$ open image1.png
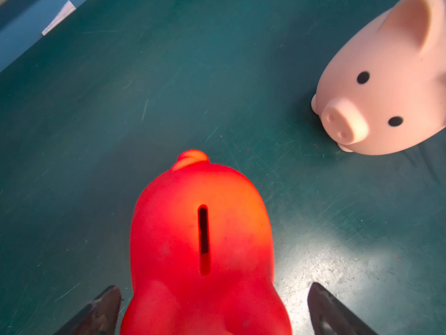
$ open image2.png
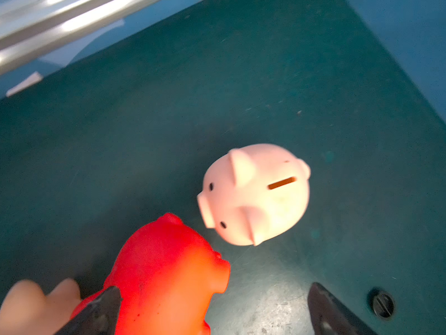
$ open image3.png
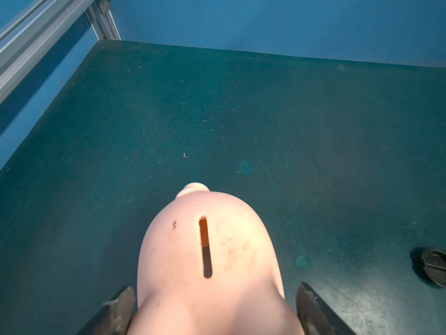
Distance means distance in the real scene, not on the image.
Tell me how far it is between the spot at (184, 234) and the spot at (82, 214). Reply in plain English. Roughly 16.9 cm.
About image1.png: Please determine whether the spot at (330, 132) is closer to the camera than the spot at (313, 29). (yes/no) yes
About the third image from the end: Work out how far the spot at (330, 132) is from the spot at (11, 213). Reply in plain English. Straight line: 31.6 cm.
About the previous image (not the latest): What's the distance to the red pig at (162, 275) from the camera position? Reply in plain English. Approximately 13.6 cm.
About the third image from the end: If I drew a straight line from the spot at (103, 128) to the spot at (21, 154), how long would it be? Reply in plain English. Around 8.4 cm, point to point.
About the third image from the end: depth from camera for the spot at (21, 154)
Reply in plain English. The spot at (21, 154) sits about 18.1 cm away.
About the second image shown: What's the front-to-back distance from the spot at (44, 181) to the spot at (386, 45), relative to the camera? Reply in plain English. The spot at (386, 45) sits 14.1 cm further back.
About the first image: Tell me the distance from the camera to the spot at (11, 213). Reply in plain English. The camera is 17.3 cm from the spot at (11, 213).
